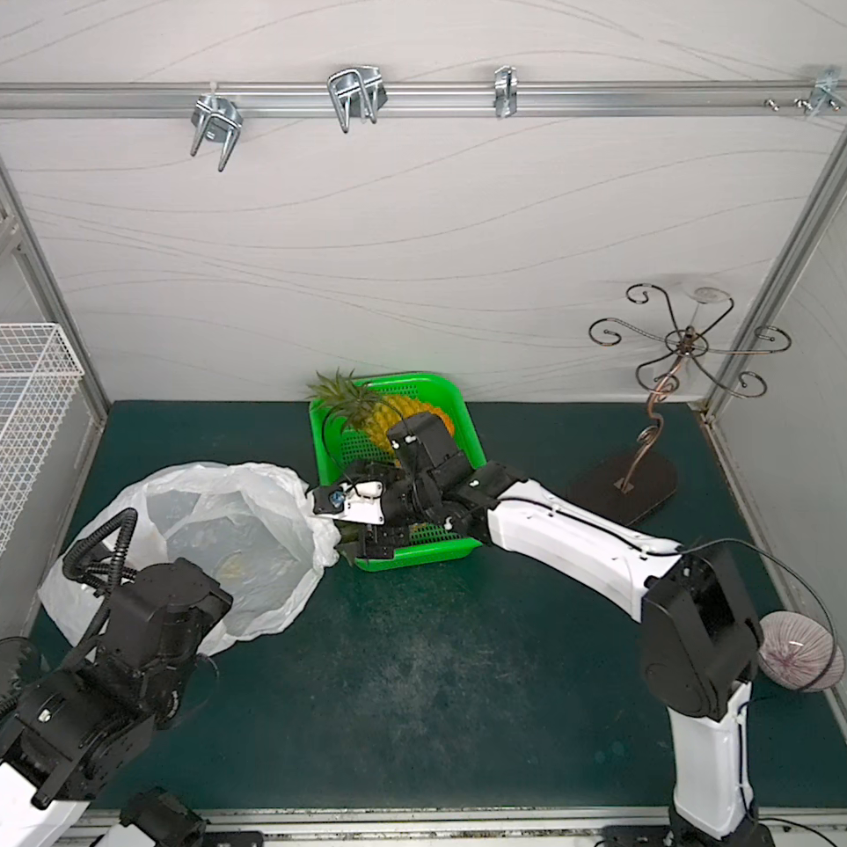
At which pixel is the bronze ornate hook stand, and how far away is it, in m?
(642, 475), 1.072 m
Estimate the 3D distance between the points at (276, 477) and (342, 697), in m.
0.32
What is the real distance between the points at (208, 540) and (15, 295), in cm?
48.1
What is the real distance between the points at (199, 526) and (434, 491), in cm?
50.1
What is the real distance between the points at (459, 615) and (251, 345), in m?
0.60
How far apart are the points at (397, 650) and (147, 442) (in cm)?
61.0
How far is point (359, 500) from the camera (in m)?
0.75
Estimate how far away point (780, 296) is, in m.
1.05
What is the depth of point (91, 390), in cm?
119.3
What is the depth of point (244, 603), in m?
0.93
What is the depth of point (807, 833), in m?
0.69
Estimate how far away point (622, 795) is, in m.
0.81
